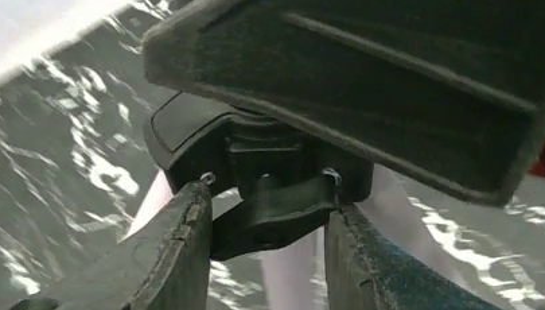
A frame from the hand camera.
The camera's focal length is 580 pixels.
Operator: What distance separates the surface at [190, 55] from the camera, in m?
Robot: 0.120 m
Operator: What distance separates the surface at [63, 134] from the camera, in m?
Robot: 0.505 m
Operator: What distance separates the surface at [183, 166] from the camera, in m?
Robot: 0.141 m
